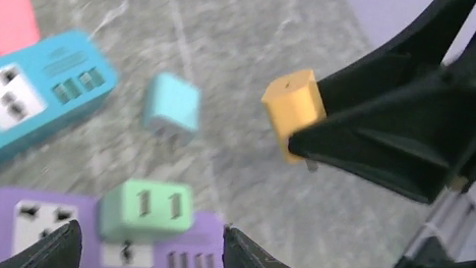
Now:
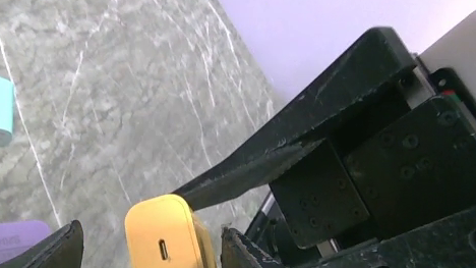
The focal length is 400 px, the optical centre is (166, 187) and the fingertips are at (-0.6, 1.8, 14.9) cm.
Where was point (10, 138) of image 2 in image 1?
[190, 139]
